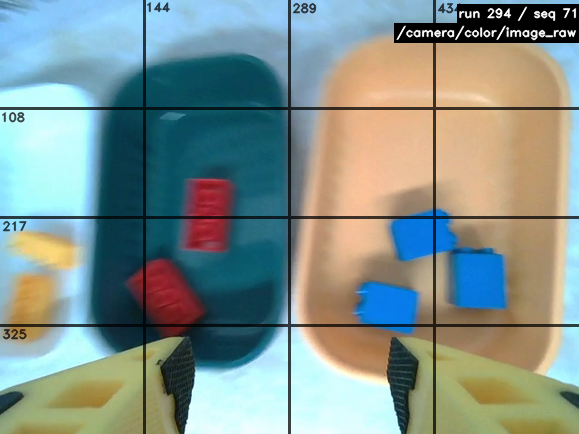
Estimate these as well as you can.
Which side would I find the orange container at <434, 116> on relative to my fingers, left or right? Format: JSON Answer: {"result": "right"}
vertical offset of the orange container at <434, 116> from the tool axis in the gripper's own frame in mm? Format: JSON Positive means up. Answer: {"up_mm": 20}
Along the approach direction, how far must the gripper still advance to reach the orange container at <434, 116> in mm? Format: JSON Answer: {"result_mm": 245}
